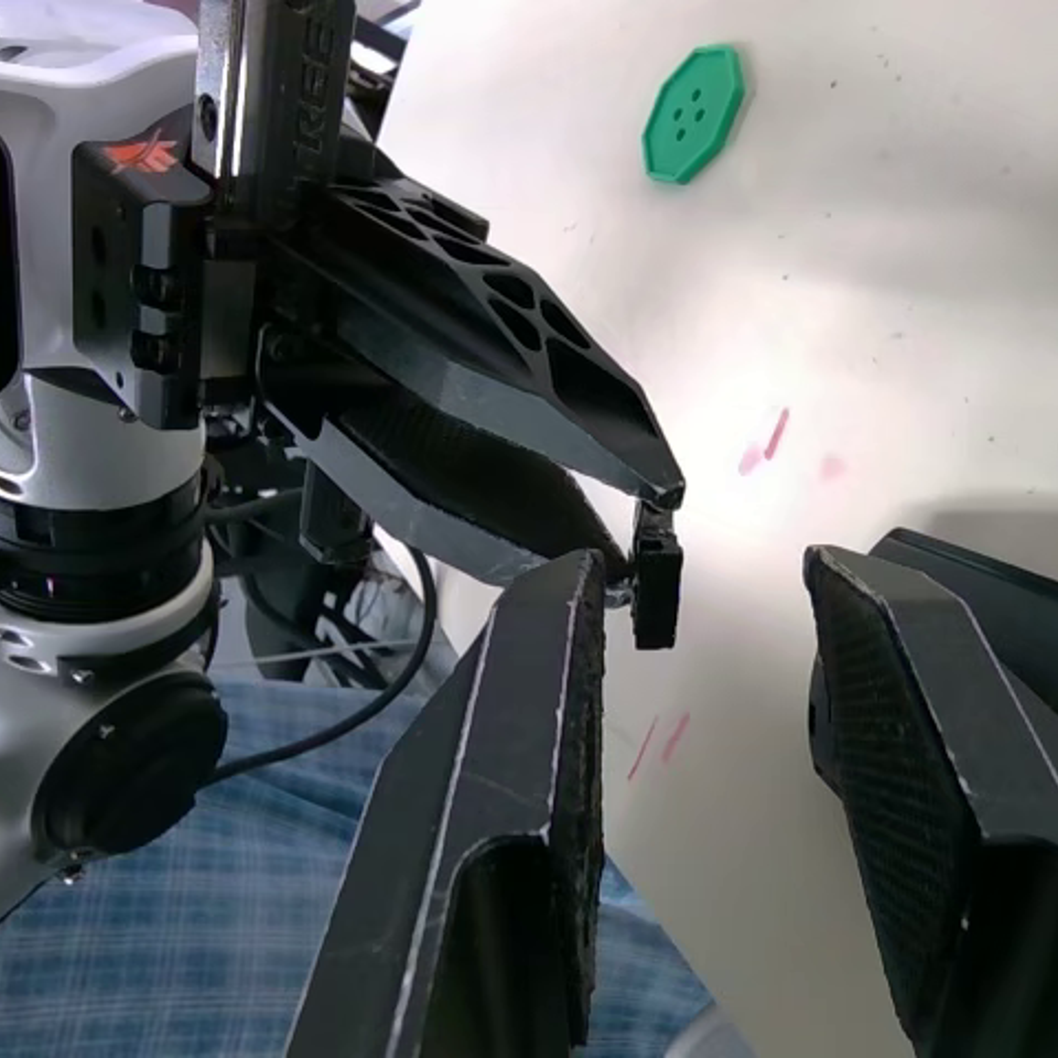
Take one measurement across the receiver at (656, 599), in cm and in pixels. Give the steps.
Real span ≈ 1.7 cm
Opposite edges: (656, 510), (656, 649)
Apparent span = 649 − 510 = 139 px
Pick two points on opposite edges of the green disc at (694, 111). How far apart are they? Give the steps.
Real span ≈ 4.8 cm
Opposite edges: (659, 182), (728, 44)
Apparent span = √((728 − 659)² + (182 − 44)²) = 154 px
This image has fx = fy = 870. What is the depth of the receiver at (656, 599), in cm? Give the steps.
Depth = focal length × real span ÷ apparent span = 870 × 1.7 ÷ 139 = 10.6 cm
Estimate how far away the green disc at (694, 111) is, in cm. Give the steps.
Depth = focal length × real span ÷ apparent span = 870 × 4.8 ÷ 154 = 27.1 cm
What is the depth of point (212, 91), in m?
0.115
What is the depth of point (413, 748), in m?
0.065
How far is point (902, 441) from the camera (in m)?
0.203
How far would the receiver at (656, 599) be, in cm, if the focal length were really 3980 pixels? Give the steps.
Depth = focal length × real span ÷ apparent span = 3980 × 1.7 ÷ 139 = 48.7 cm
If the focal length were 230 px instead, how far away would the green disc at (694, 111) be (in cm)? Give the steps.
Depth = focal length × real span ÷ apparent span = 230 × 4.8 ÷ 154 = 7.2 cm
